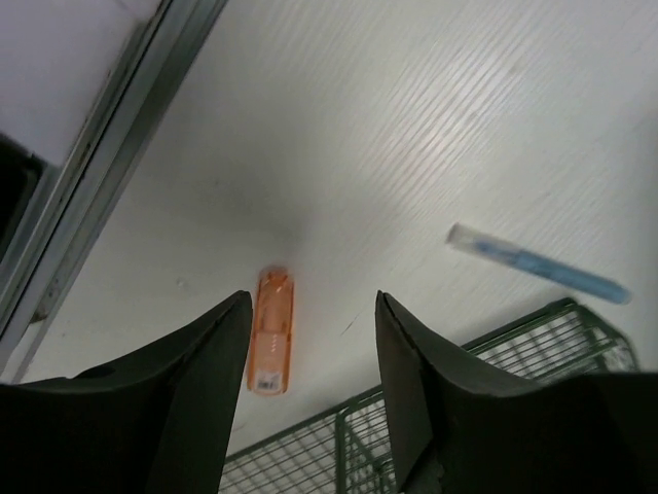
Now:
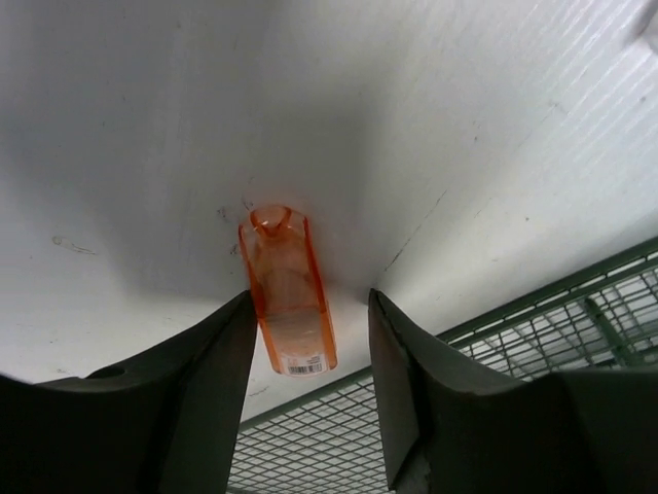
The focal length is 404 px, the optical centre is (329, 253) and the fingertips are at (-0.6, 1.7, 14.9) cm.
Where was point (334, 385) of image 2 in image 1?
[292, 427]
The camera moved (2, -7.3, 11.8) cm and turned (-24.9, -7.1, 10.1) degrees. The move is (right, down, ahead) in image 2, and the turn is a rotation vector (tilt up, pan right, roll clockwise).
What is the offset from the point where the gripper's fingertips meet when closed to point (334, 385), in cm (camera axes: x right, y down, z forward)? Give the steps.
Match in image 1: (292, 427)
Lens distortion: small
With the camera's turn undone = (292, 427) rotated by (24.9, 7.1, -10.1) degrees = (357, 241)
Shift in y = 241 − 385 = -144 px
Pixels from centre = 241 − 253 = -12 px
Depth = (focal length × move down − pixels from centre × move ahead) / shift = (404 × (-7.3) − (-12) × 11.8) / (-144) = (-2949.2 − (-141.6)) / (-144) = -2807.6 / (-144) = 19.5 cm
Right of the camera = (x − centre x) × depth / focal length = (334 − 329) × 19.5 / 404 = 0.2 cm
Down from the camera = (y − centre y) × depth / focal length = (385 − 253) × 19.5 / 404 = 6.4 cm
Offset = (right, down, depth) − fingertips = (0.2, 6.4, 19.5) − (-0.6, 1.7, 14.9) = (0.8, 4.7, 4.6) cm
Would the fingertips close on that exact spot? no
